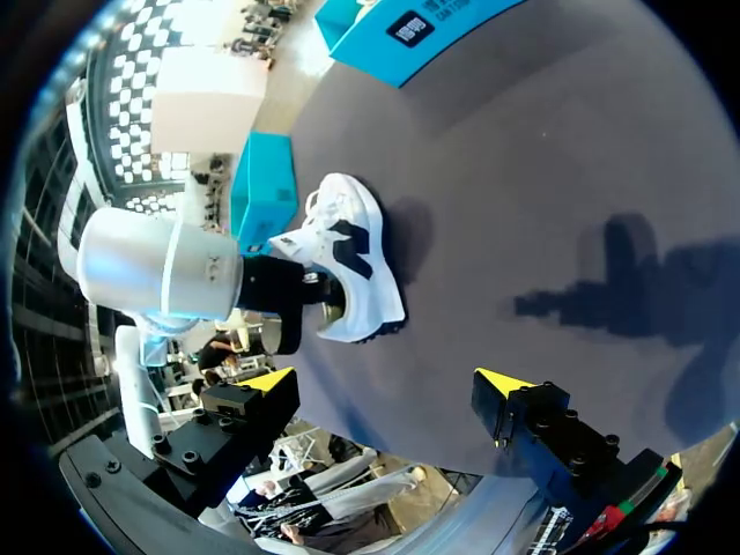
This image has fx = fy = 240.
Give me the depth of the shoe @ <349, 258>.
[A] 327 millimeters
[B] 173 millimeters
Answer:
[A] 327 millimeters
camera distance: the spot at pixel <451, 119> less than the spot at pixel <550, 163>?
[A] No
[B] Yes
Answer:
[A] No
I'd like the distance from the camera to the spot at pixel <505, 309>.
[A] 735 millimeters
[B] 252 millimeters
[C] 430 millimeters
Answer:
[B] 252 millimeters
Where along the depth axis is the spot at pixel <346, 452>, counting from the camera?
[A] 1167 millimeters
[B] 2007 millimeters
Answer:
[B] 2007 millimeters
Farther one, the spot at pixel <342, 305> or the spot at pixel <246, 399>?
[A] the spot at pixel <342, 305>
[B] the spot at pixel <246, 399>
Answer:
[A] the spot at pixel <342, 305>
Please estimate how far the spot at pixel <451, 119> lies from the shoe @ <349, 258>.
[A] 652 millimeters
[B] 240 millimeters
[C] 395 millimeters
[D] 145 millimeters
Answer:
[B] 240 millimeters
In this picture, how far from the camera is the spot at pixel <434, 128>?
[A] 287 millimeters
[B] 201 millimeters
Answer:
[A] 287 millimeters
